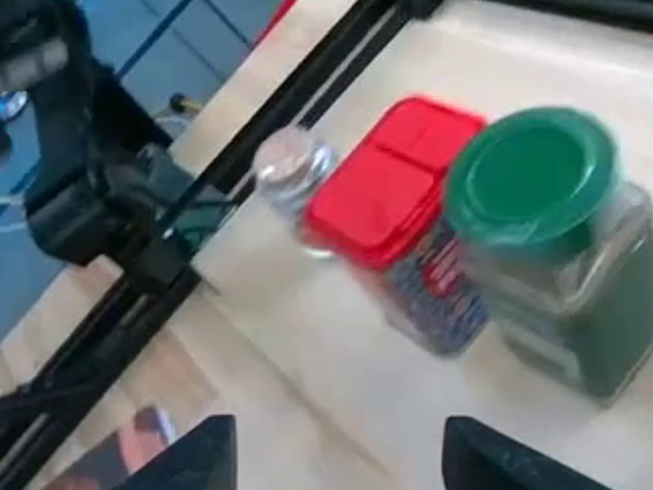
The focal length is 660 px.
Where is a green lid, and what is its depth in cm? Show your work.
Position in the image: (536, 171)
Edge pixels: (448, 182), (617, 182)
Span in pixels = 617 - 448 = 169 px
Physical span ≈ 4.7 cm
Distance from the camera = focal length × physical span / span in pixels = 660 × 4.7 / 169 = 18.4 cm
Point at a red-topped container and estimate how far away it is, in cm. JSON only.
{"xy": [373, 214], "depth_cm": 23.7}
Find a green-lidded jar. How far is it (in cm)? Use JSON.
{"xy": [548, 214], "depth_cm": 17.2}
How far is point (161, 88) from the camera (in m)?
2.388
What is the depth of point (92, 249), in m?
0.533
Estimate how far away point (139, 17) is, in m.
2.731
